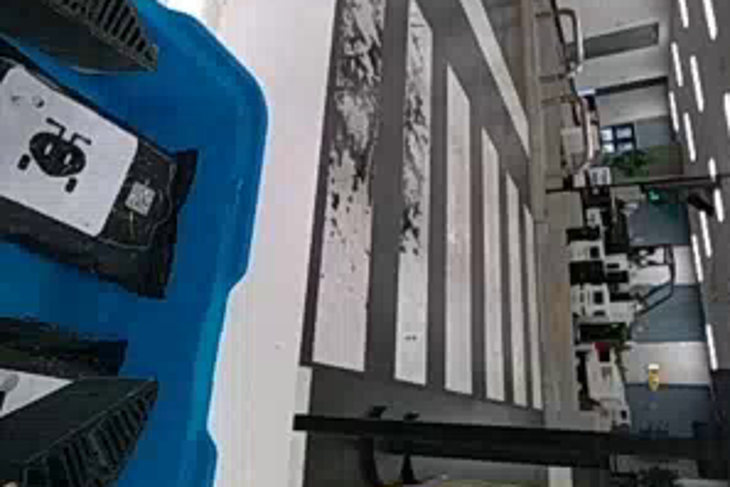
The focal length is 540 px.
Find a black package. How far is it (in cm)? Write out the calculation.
Position in the image: (30, 168)
Edge pixels: (18, 242), (73, 97)
Apparent size = sqrt((73 - 18)**2 + (242 - 97)**2) = 155 px
Actual size ~ 6.9 cm
Distance from the camera = focal length * actual size / apparent size = 540 * 6.9 / 155 = 24.0 cm
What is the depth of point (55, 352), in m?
0.234
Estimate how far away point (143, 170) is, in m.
0.277
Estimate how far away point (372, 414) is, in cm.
214.5
